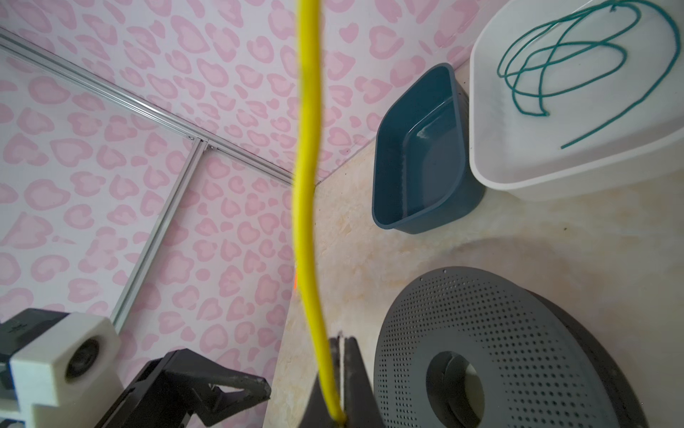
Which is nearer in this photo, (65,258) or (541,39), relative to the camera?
(541,39)

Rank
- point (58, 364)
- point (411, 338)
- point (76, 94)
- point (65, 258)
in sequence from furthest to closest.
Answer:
point (76, 94) > point (65, 258) > point (411, 338) > point (58, 364)

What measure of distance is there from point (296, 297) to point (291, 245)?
215 mm

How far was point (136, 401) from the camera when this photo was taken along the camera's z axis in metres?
0.164

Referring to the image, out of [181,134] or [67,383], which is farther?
[181,134]

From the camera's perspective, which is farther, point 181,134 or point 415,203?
point 181,134

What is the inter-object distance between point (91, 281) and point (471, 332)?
2.638 feet

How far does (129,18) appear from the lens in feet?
1.654

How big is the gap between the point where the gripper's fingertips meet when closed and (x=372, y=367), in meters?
0.331

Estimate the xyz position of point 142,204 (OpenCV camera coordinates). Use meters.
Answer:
(-0.548, -0.029, 0.663)

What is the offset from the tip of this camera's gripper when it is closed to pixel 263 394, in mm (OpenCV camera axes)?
(-56, 75, 84)

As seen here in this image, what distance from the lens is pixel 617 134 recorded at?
0.217 meters

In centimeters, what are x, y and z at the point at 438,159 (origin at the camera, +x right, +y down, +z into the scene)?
(16.3, -8.7, 39.8)

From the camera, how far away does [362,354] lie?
0.400 metres

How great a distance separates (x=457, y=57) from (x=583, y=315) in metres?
0.435

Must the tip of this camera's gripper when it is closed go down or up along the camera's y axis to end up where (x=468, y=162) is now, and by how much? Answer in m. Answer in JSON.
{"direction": "up", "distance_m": 0.107}

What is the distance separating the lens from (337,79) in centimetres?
53.3

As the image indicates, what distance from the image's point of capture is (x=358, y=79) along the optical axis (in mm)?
526

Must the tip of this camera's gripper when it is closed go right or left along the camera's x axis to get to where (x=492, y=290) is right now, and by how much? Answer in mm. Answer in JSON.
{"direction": "right", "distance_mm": 130}

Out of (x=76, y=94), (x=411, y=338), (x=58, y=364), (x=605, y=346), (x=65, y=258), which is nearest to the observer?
(x=58, y=364)

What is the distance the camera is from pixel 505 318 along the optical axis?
0.616ft

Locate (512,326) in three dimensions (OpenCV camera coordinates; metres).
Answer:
(0.131, 0.079, 0.182)

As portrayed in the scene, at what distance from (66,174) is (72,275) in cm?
23.6

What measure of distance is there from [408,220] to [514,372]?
0.182m

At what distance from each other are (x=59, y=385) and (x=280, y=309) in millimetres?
714

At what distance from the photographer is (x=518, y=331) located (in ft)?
0.583

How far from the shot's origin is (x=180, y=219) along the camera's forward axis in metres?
0.703
